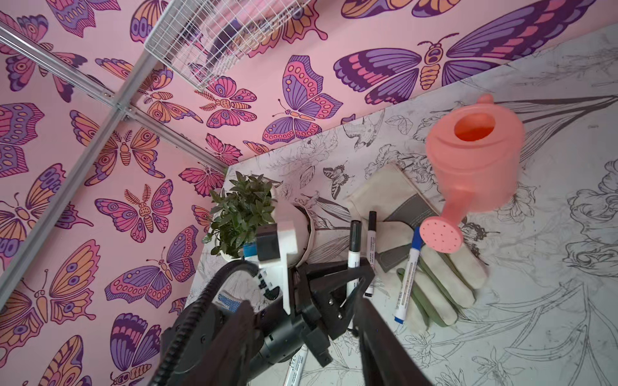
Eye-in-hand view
Question: whats the distance to the black cap at (355,225) from the gripper fingers
Answer: 194 millimeters

Question: Estimate the distance between the fingertips and the pen at (413,250).
Answer: 301 millimeters

